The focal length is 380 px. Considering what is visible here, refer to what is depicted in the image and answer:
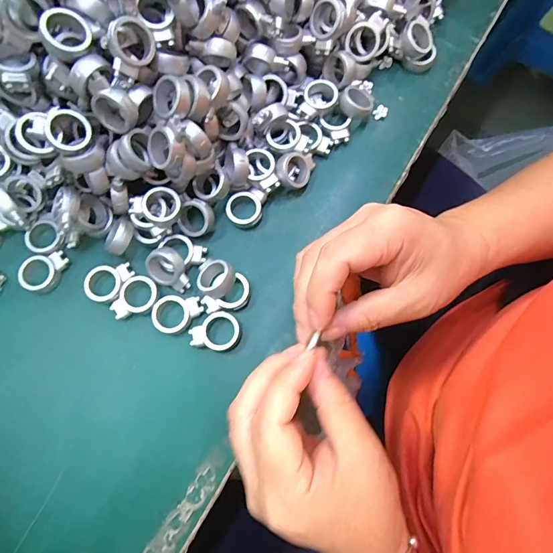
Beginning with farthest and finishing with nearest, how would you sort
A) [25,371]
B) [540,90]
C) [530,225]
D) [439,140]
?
[439,140] > [540,90] > [25,371] > [530,225]

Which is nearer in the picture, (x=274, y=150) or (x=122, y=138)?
(x=122, y=138)

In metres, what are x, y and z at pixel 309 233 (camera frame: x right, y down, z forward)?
(0.025, -0.032, 0.287)

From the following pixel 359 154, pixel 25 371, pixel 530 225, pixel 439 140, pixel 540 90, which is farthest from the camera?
pixel 439 140

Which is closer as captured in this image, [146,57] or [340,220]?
[146,57]

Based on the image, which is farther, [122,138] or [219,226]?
[219,226]

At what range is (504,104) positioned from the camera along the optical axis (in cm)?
106.6

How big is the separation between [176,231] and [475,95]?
1111 mm

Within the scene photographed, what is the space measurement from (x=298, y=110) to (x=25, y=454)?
30.6 centimetres

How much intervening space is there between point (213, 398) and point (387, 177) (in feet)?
0.679

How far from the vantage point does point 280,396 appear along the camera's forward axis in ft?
0.594

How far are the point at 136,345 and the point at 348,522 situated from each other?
0.564 feet

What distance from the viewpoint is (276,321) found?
0.271 m

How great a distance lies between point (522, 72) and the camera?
99.0 centimetres

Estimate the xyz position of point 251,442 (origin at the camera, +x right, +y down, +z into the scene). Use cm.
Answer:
(-1.2, 7.9, 18.4)

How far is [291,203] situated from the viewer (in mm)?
293

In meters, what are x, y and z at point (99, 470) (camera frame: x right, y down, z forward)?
(-0.115, 0.126, 0.249)

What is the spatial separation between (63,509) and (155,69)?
0.286m

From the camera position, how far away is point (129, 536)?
9.40 inches

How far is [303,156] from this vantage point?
28.6 centimetres

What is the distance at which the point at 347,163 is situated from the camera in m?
0.298

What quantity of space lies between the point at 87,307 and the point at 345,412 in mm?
191

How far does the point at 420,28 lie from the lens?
30.3 centimetres
